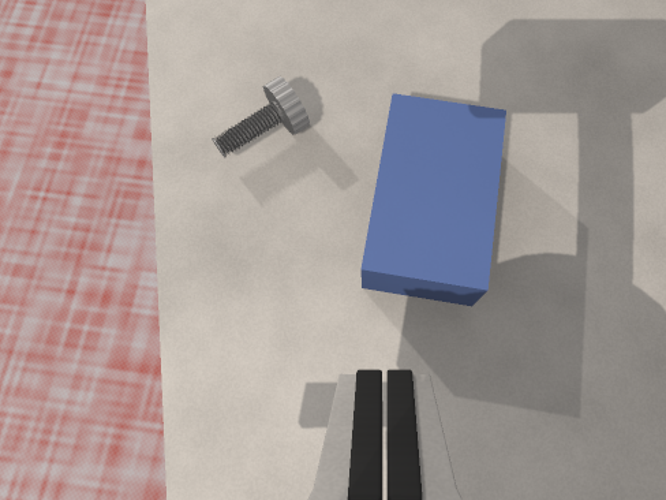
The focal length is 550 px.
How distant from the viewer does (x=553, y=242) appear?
17.8cm

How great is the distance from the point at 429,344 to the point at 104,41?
0.165m

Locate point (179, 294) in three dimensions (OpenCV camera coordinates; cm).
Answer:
(-4.9, 1.4, 18.1)

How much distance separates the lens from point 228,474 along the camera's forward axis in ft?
0.541

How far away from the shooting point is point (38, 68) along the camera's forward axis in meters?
0.210

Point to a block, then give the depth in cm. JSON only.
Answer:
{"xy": [436, 201], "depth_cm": 15.8}

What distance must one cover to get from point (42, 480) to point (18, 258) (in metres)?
0.070

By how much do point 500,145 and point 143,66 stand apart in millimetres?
134

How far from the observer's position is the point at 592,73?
195 mm

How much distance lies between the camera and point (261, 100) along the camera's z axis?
0.200 meters

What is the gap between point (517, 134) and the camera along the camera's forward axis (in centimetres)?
19.0

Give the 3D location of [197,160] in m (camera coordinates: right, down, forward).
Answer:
(-0.047, -0.031, 0.194)

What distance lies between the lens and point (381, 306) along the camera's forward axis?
0.176m

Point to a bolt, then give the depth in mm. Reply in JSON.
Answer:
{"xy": [266, 118], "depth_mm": 184}

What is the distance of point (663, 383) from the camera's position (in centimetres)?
16.3
